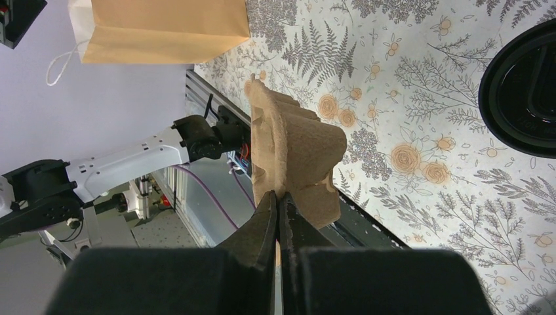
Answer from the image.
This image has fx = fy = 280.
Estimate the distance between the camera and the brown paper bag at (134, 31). 44.2 centimetres
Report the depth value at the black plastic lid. 18.7 centimetres
